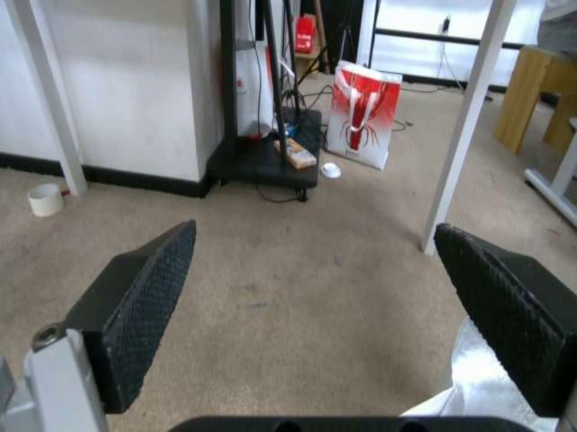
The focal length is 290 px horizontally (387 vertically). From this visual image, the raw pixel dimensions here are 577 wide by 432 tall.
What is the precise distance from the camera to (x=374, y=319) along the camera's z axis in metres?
0.739

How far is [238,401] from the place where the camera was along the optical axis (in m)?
0.567

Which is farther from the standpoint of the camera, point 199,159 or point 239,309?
point 199,159

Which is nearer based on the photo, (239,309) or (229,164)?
(239,309)

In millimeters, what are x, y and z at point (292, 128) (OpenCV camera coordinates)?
(14, -311, 1360)

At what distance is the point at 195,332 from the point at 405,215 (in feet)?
2.647

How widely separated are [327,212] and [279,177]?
0.664ft

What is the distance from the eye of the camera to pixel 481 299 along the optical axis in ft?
0.320

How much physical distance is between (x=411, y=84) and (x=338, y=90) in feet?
5.766

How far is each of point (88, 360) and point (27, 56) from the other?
1105mm

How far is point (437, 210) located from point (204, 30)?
2.815 feet

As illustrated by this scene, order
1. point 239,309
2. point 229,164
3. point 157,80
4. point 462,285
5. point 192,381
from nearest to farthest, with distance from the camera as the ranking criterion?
point 462,285, point 192,381, point 239,309, point 157,80, point 229,164

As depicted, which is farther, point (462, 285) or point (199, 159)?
point (199, 159)

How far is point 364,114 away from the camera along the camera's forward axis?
129.1 centimetres

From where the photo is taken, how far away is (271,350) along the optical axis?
0.657 m

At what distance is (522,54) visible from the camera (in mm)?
1660

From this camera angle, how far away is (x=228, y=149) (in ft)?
3.635

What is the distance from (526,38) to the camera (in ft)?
8.181

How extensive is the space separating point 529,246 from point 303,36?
1.903m

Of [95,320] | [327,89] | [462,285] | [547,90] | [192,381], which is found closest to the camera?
[95,320]

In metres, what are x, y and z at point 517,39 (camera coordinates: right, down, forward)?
(1.983, -1.166, 2.507)

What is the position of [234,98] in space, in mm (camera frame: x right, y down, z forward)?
(-195, -321, 1042)

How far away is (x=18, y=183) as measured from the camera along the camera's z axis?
1.055m
